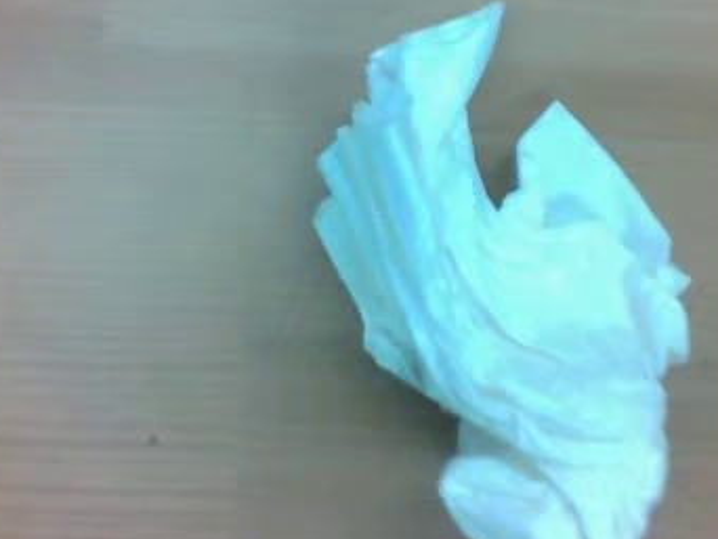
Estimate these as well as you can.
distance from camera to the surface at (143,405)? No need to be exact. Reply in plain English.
24 cm.
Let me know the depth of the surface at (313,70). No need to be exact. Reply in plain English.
About 24 cm.
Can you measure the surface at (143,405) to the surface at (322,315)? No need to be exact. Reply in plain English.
Approximately 4 cm.
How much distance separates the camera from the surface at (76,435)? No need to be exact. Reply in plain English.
Roughly 24 cm from the viewpoint.
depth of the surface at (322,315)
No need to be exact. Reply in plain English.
Estimated at 24 cm.
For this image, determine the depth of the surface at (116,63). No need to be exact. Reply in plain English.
24 cm from the camera.
